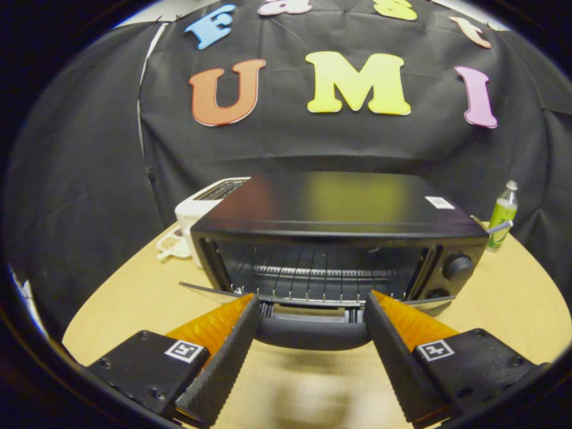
**Question:** Which one is deeper in the image, the small white dish at pixel (x=173, y=244) or the surface at (x=468, y=221)?
**Answer:** the small white dish at pixel (x=173, y=244)

**Question:** distance from camera to the black toaster oven at pixel (x=341, y=234)? [cm]
**Answer:** 20.0 centimeters

**Question:** Can you tell me whether the surface at (x=388, y=92) or the surface at (x=251, y=100) is closer to the camera?
**Answer:** the surface at (x=388, y=92)

**Question:** Please report the distance between the lens and the surface at (x=304, y=356). [cm]
**Answer:** 23.5 centimeters

**Question:** For this image, determine the depth of the surface at (x=403, y=355). [cm]
**Answer:** 5.9 centimeters

**Question:** Distance of the surface at (x=338, y=225) from the lens? [cm]
**Answer:** 21.7 centimeters

**Question:** Q: distance between the small white dish at pixel (x=173, y=244) and the surface at (x=251, y=100)? [cm]
**Answer:** 64.8 centimeters

